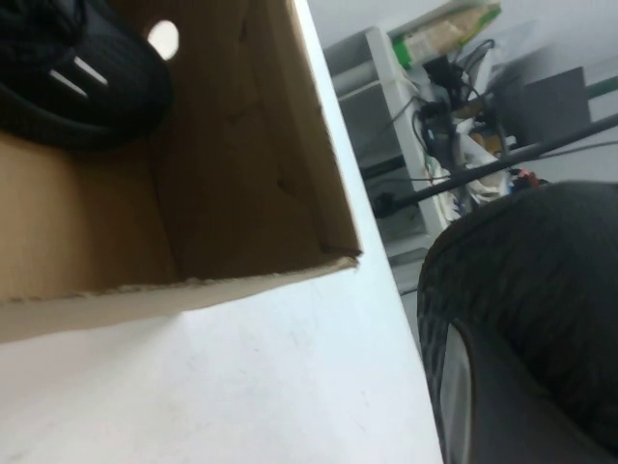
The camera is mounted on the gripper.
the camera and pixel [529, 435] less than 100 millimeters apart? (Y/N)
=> Y
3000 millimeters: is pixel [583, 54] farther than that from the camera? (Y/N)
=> N
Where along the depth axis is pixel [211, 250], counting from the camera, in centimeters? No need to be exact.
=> About 37 centimeters
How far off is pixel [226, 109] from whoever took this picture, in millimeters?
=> About 354 millimeters
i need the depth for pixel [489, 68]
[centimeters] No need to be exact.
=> About 171 centimeters
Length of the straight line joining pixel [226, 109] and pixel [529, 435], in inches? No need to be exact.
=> About 12 inches
